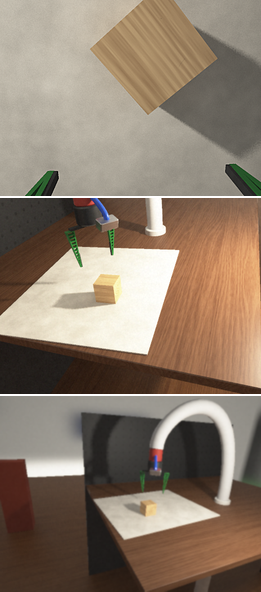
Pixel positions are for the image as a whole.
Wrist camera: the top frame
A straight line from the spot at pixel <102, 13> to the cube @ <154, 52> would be 7.8 centimeters long.
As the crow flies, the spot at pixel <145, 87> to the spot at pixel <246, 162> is 15.8 centimeters.
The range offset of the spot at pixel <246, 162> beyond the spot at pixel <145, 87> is 8.4 centimeters.
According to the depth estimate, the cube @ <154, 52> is 14.5 centimeters from the camera.
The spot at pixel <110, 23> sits 19.6 centimeters from the camera.
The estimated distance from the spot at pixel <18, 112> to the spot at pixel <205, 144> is 19.0 centimeters.
